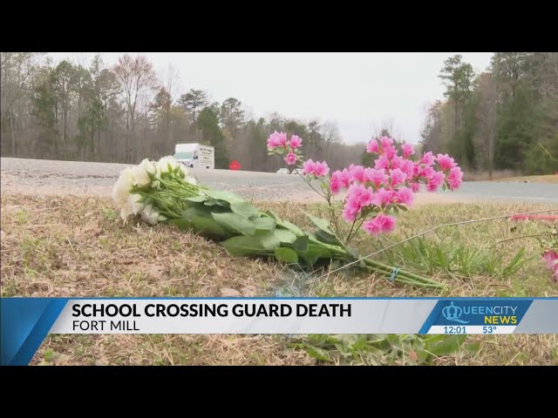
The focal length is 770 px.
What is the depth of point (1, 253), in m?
1.255
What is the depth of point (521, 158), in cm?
133.5
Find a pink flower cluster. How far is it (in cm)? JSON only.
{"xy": [376, 178], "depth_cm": 136.1}
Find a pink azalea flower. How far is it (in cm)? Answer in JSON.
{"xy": [356, 201], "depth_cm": 135.3}
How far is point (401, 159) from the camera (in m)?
1.349
